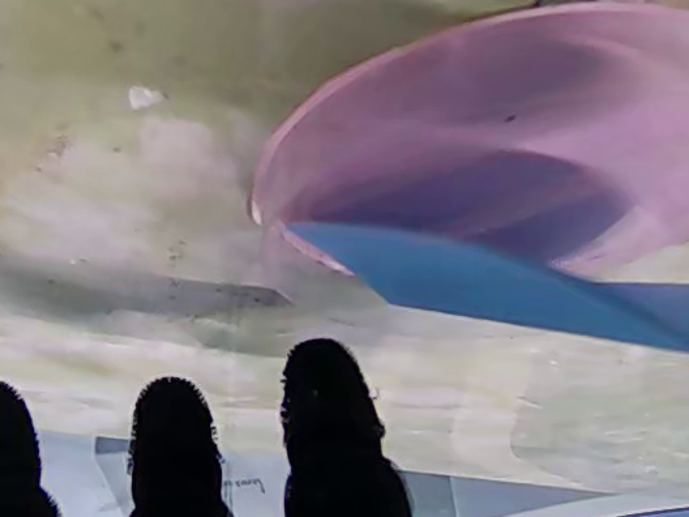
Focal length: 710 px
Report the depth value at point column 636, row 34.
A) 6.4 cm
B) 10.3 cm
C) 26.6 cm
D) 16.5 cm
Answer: B
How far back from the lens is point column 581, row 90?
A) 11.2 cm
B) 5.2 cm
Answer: A
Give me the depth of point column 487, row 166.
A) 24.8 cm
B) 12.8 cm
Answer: B
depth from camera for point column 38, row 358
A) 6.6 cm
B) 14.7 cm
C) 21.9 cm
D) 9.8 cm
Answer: C
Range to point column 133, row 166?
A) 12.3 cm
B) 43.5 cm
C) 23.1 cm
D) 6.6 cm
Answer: A
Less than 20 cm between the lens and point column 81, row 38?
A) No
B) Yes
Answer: B
